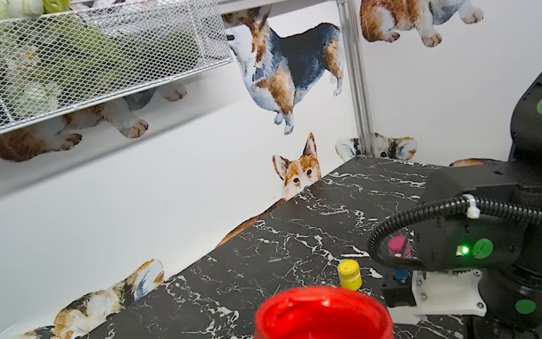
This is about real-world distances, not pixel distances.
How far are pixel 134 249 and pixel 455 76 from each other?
75.7 centimetres

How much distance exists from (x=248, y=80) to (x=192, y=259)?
38.0cm

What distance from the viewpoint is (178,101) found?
0.731 meters

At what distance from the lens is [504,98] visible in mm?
705

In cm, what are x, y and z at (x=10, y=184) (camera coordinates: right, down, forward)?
(-38.2, 2.5, 59.1)

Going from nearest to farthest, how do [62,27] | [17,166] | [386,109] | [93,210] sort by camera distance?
[62,27] < [17,166] < [93,210] < [386,109]

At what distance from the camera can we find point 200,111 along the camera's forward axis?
2.481ft

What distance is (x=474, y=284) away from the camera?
266 mm

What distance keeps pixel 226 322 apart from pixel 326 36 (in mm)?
686

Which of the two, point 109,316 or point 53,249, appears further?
point 109,316

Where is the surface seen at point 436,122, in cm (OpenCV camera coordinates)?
(41.7, -11.0, 85.1)

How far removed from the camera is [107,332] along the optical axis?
1.984ft

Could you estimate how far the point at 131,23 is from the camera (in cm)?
56.1

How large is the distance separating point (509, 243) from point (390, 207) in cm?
48.9

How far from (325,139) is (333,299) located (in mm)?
894

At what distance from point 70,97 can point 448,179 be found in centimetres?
47.7

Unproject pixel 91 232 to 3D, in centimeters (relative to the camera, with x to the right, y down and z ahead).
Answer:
(-30.4, 10.6, 65.8)

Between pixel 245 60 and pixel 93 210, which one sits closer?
pixel 93 210

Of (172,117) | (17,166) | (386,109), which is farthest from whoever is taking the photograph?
(386,109)

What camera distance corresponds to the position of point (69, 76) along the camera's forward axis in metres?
0.509

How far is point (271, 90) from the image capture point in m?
0.848

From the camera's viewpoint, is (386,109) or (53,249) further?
(386,109)

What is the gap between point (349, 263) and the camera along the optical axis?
51.7cm
